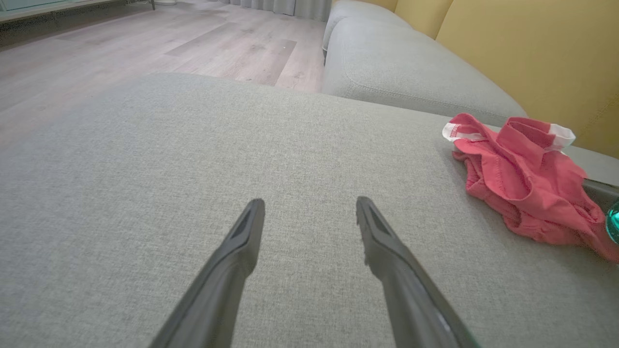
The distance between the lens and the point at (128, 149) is 22.9 centimetres.
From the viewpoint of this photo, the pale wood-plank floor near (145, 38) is 164.0 centimetres away.
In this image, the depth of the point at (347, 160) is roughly 25.5 centimetres.
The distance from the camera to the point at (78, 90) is 101.1 centimetres.
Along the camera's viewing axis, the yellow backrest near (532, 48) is 70.8 centimetres out.
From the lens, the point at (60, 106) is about 90.5 centimetres away.
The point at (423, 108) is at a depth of 59.5 centimetres.
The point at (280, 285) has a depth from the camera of 15.7 centimetres.
